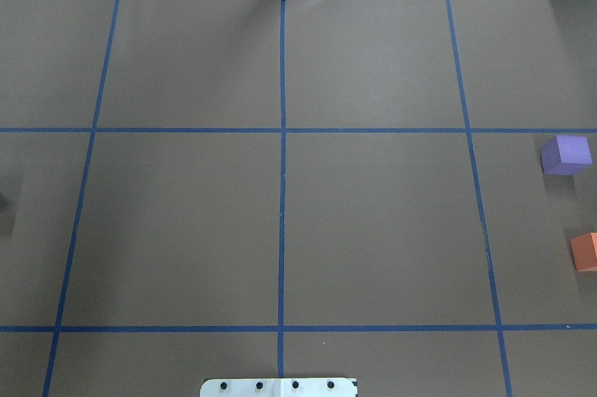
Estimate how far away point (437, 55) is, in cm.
97.6
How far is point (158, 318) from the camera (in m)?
0.762
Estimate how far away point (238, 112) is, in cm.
91.8
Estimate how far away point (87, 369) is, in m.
0.732
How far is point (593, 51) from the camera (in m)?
0.981
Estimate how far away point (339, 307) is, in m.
0.770
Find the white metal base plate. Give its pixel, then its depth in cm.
(282, 387), 70.5 cm
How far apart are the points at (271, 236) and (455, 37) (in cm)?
64.4
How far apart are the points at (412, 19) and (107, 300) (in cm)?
91.7
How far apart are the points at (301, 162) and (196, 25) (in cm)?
43.2
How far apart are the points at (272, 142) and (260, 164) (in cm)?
5.5
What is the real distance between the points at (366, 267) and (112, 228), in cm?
50.3
